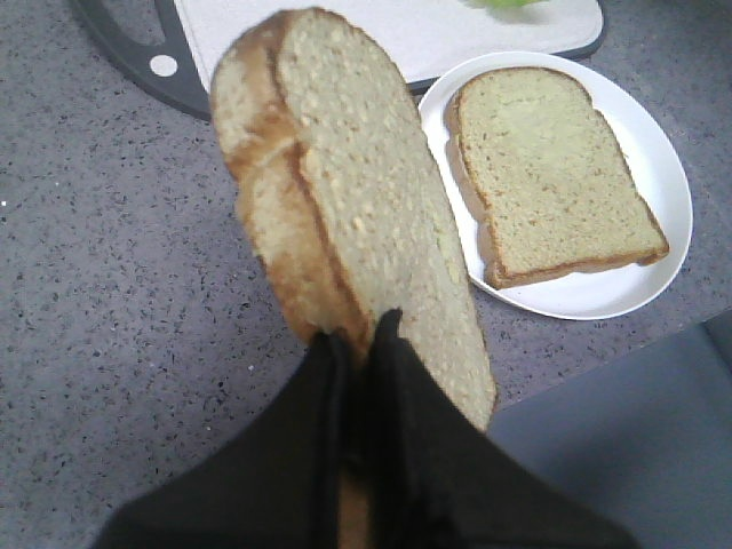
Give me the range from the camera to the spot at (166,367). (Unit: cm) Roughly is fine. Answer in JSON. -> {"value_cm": 28}
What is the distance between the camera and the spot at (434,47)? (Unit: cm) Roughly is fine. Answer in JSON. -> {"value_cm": 38}
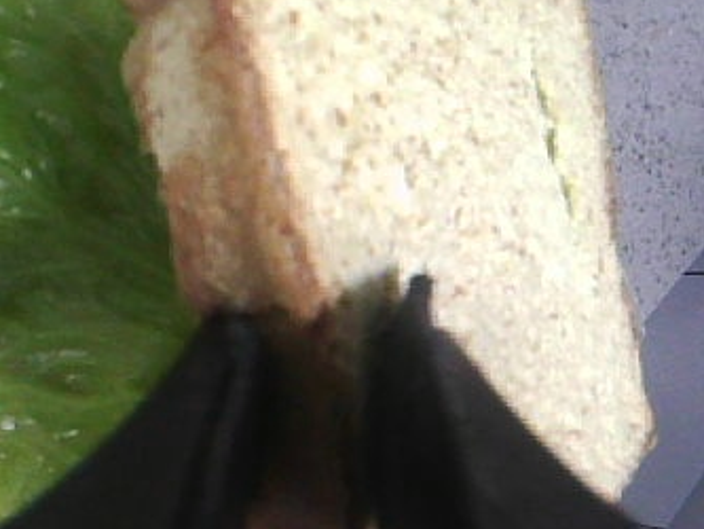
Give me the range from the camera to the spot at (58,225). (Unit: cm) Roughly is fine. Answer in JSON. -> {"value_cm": 16}
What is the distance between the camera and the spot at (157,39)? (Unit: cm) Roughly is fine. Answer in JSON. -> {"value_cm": 11}
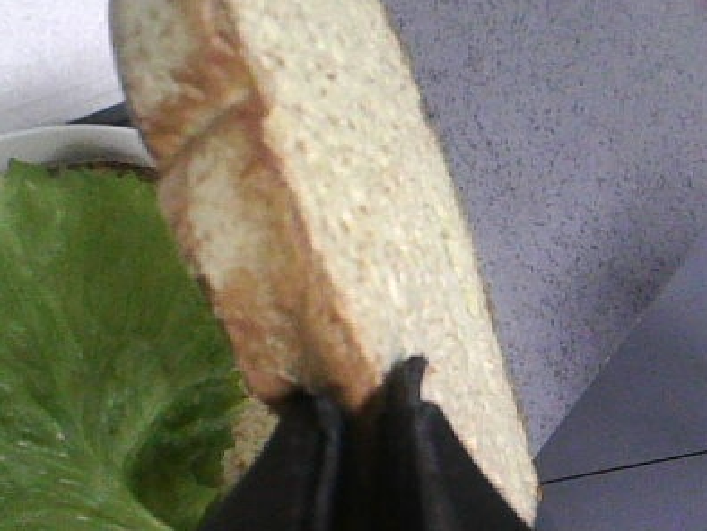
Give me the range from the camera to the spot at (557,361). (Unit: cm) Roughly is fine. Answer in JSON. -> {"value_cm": 40}
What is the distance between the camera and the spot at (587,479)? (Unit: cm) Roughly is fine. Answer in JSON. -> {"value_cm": 129}
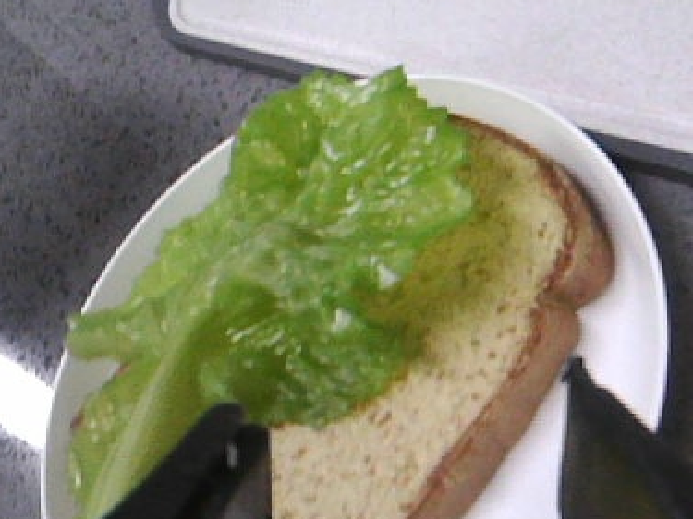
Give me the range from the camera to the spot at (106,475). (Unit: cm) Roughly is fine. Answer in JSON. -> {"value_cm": 23}
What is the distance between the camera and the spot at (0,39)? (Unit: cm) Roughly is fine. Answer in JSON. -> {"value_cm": 45}
